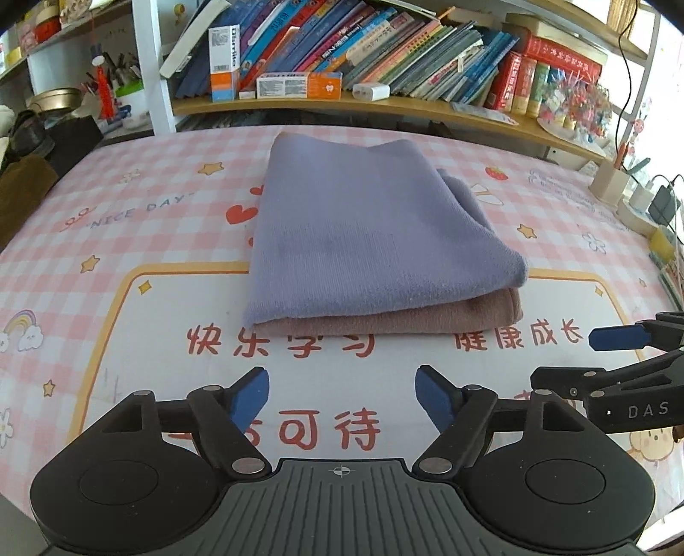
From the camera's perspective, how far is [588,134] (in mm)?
478

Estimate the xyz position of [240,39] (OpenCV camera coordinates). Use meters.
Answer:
(-0.185, -0.462, 0.419)

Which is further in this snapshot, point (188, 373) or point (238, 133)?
point (238, 133)

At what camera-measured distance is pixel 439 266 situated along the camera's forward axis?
0.206 metres

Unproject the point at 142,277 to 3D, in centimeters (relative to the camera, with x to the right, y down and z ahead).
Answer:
(-18.6, -1.7, 25.4)

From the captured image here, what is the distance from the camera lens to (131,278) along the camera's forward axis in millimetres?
253

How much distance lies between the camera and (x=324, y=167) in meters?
0.288

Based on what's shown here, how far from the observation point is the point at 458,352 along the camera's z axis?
22.5 cm

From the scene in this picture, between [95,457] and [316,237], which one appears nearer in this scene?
[95,457]

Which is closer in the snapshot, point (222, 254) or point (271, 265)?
point (271, 265)

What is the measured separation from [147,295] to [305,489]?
0.252m

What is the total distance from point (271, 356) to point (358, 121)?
65.0 cm

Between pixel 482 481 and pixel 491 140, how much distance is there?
2.350 ft

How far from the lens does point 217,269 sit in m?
0.265

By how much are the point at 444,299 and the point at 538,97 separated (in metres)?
0.662

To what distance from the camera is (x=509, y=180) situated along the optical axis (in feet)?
1.348

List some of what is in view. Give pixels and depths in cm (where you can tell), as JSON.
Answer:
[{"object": "wooden shelf", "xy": [384, 103], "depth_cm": 48.0}, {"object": "folded garment", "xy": [367, 231], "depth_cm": 23.0}, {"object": "pink checked table mat", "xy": [128, 223], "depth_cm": 30.6}, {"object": "pen holder", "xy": [609, 182]}]

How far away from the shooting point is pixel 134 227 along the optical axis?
299mm
